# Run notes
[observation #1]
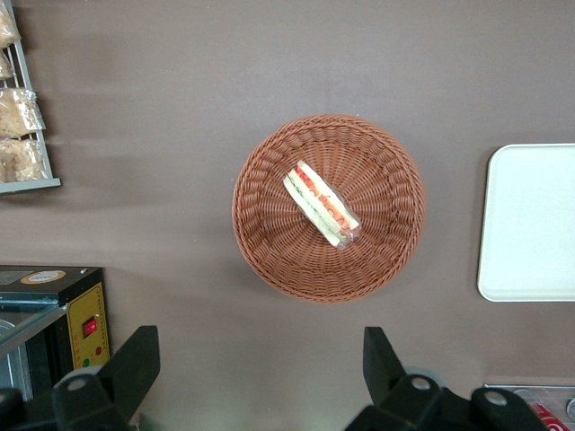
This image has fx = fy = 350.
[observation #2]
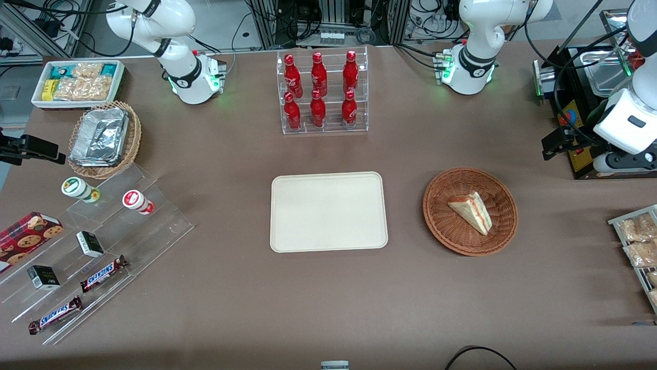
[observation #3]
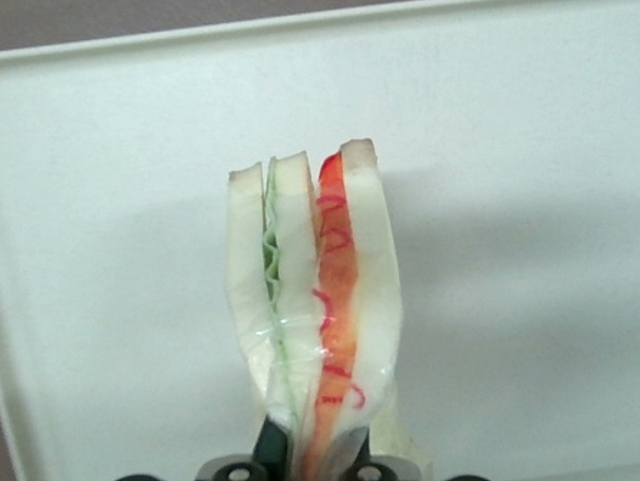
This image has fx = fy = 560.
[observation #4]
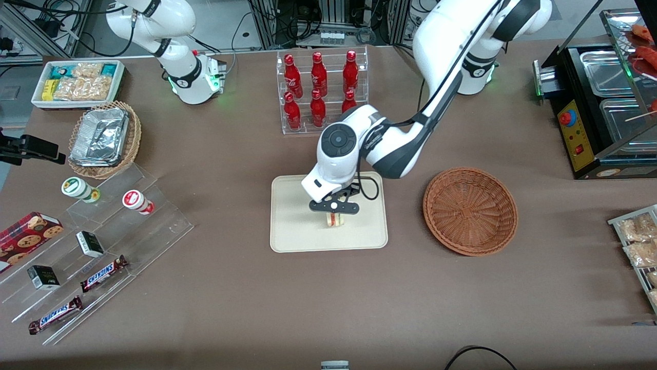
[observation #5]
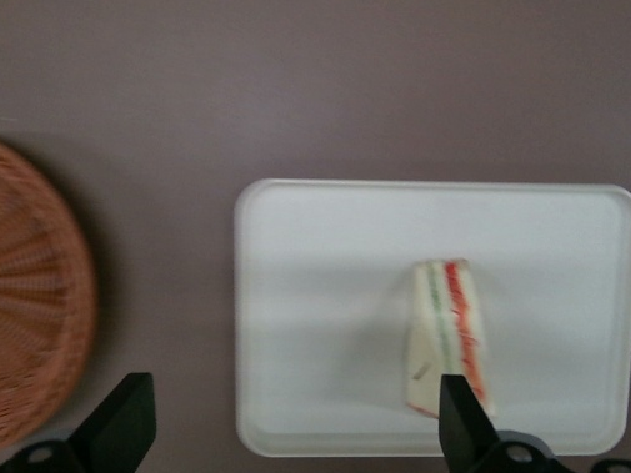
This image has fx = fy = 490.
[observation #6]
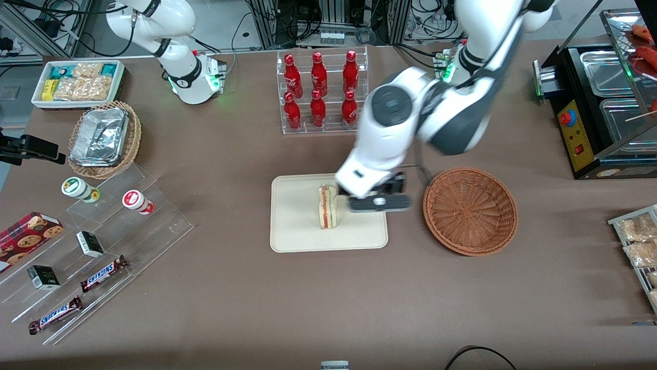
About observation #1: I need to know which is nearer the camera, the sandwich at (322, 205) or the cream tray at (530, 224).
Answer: The sandwich
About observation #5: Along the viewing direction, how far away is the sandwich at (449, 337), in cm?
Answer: 41.3 cm
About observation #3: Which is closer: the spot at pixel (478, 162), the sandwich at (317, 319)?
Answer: The sandwich at (317, 319)
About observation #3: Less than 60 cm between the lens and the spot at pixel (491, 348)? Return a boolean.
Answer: True
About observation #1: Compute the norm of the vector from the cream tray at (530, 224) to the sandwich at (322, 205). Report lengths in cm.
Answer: 36.8 cm
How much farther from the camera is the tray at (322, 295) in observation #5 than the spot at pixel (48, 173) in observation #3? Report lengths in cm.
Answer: 18.2 cm
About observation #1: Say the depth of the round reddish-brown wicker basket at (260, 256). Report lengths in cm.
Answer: 56.1 cm
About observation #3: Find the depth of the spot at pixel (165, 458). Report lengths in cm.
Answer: 29.7 cm
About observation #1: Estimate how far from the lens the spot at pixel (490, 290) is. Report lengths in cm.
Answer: 59.9 cm
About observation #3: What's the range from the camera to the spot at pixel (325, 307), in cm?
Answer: 13.5 cm
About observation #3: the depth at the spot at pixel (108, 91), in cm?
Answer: 26.5 cm
